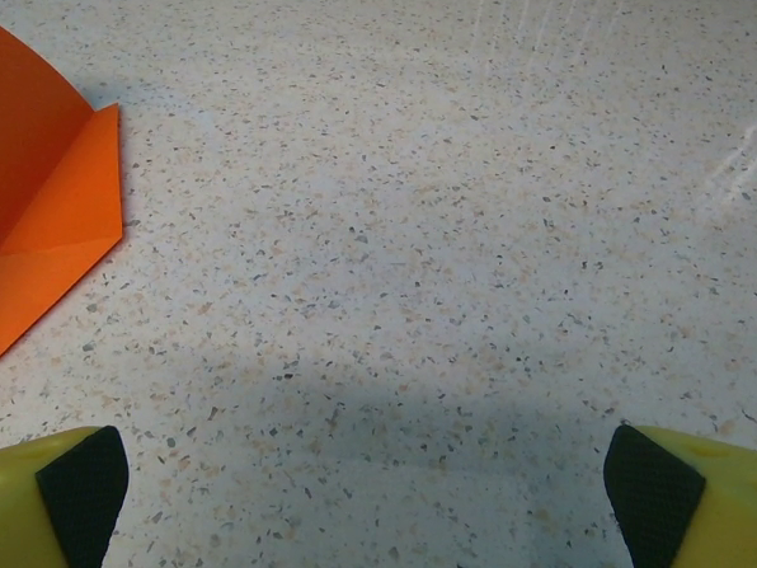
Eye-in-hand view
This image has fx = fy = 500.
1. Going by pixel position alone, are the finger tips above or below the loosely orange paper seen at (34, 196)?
below
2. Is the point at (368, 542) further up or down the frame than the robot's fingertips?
down
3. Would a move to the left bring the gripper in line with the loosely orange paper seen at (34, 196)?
yes
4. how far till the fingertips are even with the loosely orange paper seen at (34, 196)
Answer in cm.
approximately 14.5 cm
